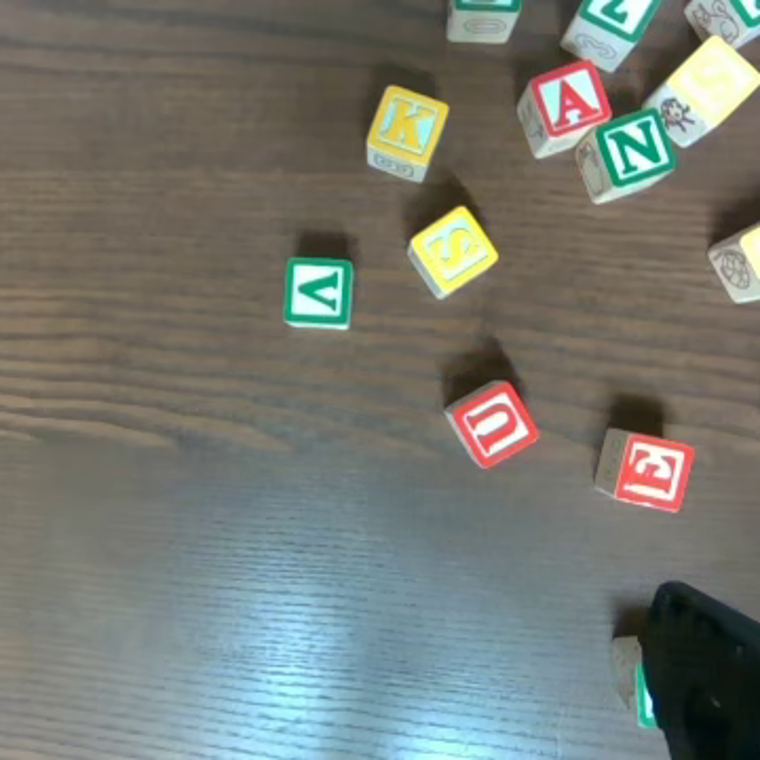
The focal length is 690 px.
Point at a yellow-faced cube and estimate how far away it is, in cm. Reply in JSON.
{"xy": [410, 117], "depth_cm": 31.3}
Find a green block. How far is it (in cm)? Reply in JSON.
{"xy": [321, 277], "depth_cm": 31.7}
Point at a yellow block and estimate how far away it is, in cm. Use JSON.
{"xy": [714, 81], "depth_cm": 30.0}
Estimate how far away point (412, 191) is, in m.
0.344
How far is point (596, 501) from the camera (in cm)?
33.6
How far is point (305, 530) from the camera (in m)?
0.350
